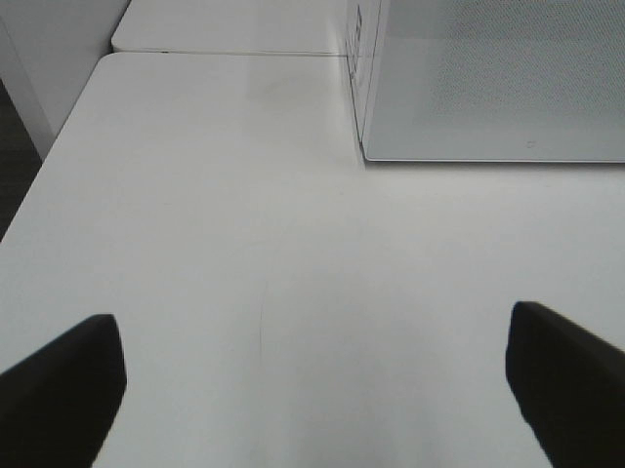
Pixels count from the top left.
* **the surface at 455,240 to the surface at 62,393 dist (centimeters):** 42.7
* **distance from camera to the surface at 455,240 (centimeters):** 47.6
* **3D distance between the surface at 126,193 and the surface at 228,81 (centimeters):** 23.2
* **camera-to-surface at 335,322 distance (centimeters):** 41.1
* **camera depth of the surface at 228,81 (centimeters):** 65.7
